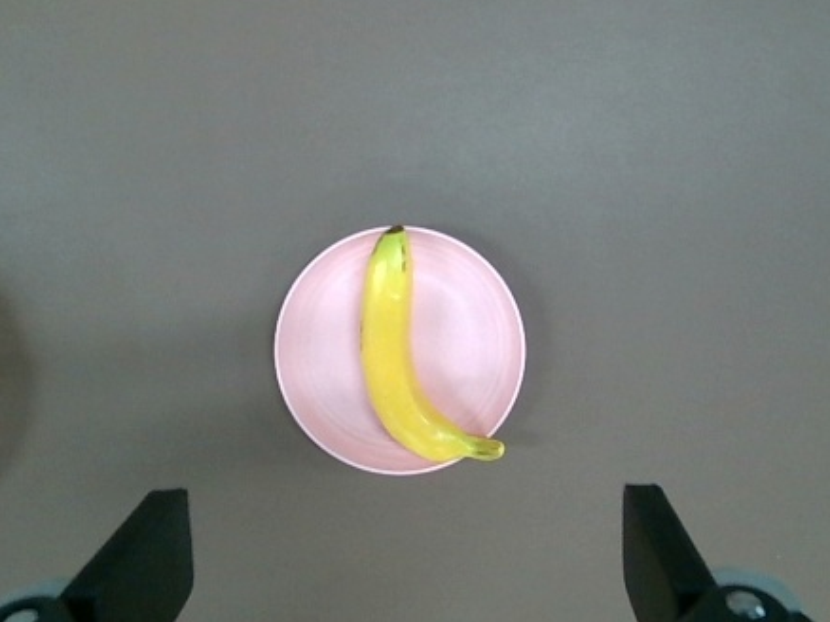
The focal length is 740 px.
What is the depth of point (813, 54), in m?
0.597
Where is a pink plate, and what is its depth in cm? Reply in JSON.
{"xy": [470, 344], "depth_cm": 59.8}
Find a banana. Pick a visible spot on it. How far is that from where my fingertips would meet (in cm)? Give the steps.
Where the fingertips would meet: pixel (407, 499), depth ≈ 16.4 cm
Banana: pixel (402, 404), depth ≈ 56.6 cm
Ahead = object depth - fingertip depth = 56.6 - 16.4 = 40.2 cm
Right of the fingertips ≈ -3.0 cm
Down from the fingertips ≈ 7.3 cm
Total distance = √(ahead² + right² + down²) = √(40.2² + (-3.0)² + 7.3²) = 41.0 cm
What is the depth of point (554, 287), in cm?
60.2
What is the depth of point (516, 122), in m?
0.597
